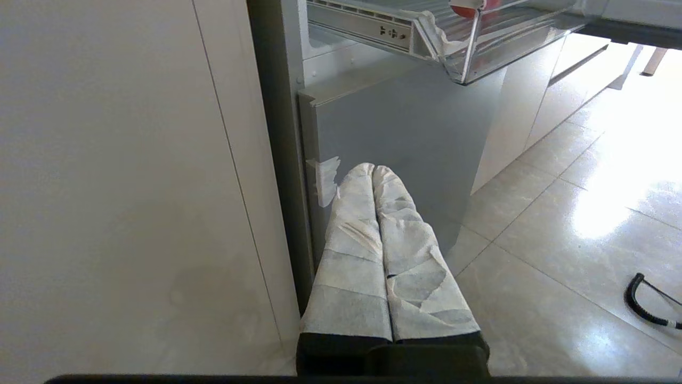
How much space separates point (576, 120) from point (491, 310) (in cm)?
149.3

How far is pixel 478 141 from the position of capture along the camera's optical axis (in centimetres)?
99.6

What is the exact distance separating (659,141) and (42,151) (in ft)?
8.319

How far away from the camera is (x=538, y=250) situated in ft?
4.387

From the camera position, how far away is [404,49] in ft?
1.371

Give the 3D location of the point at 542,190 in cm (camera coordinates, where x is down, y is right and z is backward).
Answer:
(-2.5, 95.0, -159.0)

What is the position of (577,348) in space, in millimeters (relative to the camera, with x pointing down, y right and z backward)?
(484, 755, -1071)

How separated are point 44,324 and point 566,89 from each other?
6.708ft

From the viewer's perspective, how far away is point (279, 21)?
46.1 cm

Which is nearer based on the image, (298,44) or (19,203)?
(19,203)

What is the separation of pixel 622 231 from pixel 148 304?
1.718 meters

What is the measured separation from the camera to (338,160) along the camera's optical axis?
1.913ft

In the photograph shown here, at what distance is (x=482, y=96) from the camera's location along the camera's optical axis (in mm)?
864

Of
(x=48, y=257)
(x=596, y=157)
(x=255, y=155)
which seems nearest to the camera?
(x=48, y=257)

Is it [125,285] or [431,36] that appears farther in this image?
[125,285]

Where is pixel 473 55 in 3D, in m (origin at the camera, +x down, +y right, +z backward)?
(-0.158, 0.151, -0.383)

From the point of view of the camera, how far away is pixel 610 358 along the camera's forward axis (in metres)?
1.054

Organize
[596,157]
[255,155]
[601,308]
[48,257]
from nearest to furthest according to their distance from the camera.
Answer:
[48,257] < [255,155] < [601,308] < [596,157]

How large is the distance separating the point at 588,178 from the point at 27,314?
2.040 m

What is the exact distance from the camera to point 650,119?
2.002 m

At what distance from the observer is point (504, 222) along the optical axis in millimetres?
1434

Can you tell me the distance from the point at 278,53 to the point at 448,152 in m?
0.539

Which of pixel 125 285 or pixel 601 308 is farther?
pixel 601 308
